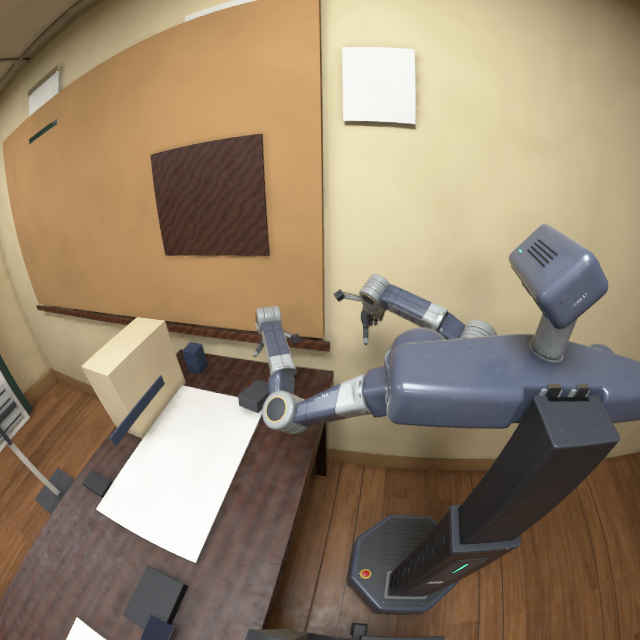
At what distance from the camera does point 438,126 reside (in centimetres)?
75.6

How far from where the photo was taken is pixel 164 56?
2.321 ft

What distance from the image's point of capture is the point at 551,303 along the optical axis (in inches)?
10.88

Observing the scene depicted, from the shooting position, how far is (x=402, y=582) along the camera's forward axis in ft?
2.234

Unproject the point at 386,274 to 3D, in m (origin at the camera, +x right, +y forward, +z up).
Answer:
(0.244, 1.059, 0.167)

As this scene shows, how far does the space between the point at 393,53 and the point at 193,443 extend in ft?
4.782

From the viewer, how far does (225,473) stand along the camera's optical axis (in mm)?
818

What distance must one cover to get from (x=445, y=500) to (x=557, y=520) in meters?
0.808

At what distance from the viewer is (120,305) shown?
1391mm

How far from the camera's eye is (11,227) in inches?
52.96

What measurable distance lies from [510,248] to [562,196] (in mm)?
300

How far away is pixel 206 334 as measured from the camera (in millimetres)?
1322

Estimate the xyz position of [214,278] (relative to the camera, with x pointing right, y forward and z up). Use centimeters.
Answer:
(-44.2, 117.9, 17.4)

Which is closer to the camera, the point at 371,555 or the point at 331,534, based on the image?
the point at 371,555

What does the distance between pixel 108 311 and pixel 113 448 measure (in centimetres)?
92.3

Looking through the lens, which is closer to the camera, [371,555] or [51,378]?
[371,555]

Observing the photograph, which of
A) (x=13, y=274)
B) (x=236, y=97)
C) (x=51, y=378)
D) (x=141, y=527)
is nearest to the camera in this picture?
(x=141, y=527)

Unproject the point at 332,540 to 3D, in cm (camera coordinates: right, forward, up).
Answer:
(6.6, 126.0, -116.2)

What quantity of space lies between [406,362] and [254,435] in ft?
2.517

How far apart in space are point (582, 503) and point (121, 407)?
2.604m

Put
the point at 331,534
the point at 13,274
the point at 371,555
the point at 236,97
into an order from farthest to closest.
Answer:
the point at 13,274, the point at 331,534, the point at 371,555, the point at 236,97

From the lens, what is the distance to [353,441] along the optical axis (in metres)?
1.589
